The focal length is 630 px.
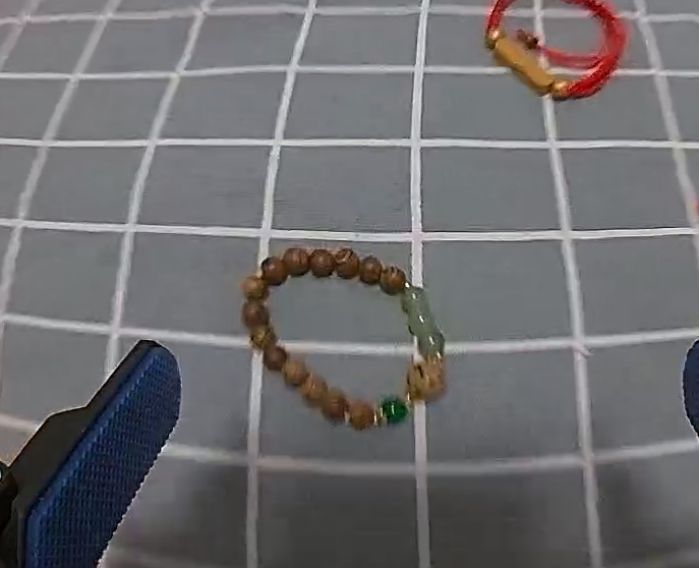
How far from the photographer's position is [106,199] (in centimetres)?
21.6

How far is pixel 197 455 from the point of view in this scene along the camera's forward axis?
182 mm

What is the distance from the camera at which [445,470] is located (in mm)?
175

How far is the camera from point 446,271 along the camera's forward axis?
196mm

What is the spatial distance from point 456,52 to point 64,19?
0.187m

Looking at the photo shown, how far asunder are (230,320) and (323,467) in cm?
5.4

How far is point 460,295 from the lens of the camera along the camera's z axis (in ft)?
0.632

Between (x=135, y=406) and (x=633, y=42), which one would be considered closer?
(x=135, y=406)

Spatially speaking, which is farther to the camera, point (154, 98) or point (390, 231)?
point (154, 98)

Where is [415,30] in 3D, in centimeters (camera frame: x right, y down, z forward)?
(2.6, -10.3, 23.9)

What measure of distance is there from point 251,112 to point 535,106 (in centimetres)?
10.7

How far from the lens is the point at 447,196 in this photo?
206 millimetres

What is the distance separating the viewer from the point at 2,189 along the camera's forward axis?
22.1 centimetres

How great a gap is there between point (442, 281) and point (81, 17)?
210mm

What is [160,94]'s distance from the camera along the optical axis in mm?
234

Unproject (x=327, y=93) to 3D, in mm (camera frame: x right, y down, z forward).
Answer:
(-9, -71, 228)

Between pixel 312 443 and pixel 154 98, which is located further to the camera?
pixel 154 98
